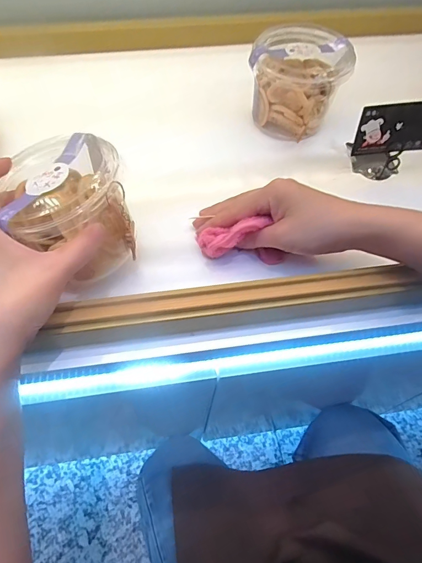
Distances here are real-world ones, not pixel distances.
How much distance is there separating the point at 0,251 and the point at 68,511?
0.734m

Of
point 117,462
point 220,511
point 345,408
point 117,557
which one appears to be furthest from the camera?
point 117,462

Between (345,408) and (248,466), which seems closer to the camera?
(345,408)

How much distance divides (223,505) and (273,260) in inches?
15.39

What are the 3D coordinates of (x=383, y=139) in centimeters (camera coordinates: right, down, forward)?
(18.5, -15.2, 42.6)

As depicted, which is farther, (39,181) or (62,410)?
(62,410)

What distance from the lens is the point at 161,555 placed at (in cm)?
51.1

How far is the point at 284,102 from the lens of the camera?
0.469m

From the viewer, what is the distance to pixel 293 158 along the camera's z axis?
0.520m

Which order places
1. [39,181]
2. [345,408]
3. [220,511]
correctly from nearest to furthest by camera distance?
[39,181]
[220,511]
[345,408]

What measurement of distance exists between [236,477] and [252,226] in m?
0.413

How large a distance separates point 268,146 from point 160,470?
53.5 centimetres

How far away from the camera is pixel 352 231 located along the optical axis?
32.8cm

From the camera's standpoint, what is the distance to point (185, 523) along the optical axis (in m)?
0.522

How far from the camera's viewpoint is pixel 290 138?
503 mm

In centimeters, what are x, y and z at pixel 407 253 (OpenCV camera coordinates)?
(16.0, -2.2, 31.6)

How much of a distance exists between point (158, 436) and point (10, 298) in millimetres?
686

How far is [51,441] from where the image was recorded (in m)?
0.823

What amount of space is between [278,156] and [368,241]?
0.249 m

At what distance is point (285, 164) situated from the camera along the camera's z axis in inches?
20.64

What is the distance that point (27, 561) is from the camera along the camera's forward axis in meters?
0.249

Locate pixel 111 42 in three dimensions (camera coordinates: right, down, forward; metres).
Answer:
(-0.196, -0.462, 0.748)

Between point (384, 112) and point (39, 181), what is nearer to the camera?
point (39, 181)
